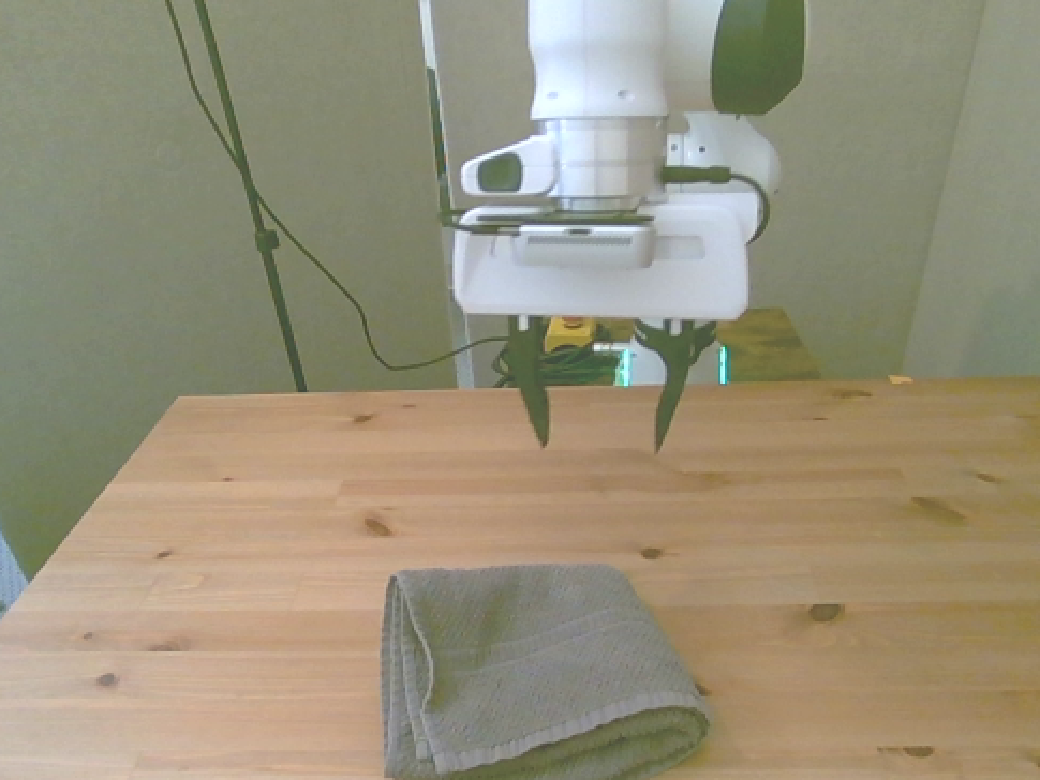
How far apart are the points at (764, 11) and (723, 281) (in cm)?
16.8
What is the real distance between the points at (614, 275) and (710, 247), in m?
0.06
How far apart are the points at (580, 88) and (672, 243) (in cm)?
10.8
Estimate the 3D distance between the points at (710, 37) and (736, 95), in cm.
4.0
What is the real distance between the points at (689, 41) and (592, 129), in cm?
10.9
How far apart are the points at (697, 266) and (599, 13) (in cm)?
15.6
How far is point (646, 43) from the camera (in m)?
0.48
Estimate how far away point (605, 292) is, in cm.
54.3
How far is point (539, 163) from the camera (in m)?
0.50
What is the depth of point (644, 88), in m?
0.49
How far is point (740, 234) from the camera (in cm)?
51.5
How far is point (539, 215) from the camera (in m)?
0.53
